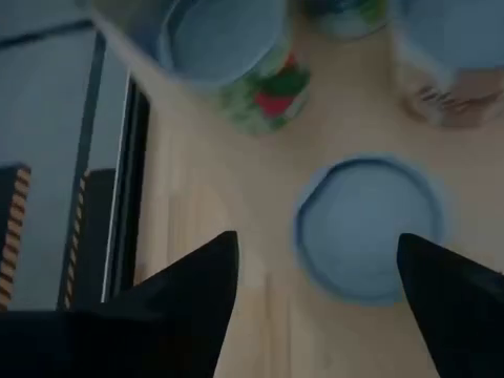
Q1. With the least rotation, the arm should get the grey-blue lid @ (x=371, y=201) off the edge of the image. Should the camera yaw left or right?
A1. left

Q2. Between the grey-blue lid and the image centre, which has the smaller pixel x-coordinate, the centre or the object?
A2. the centre

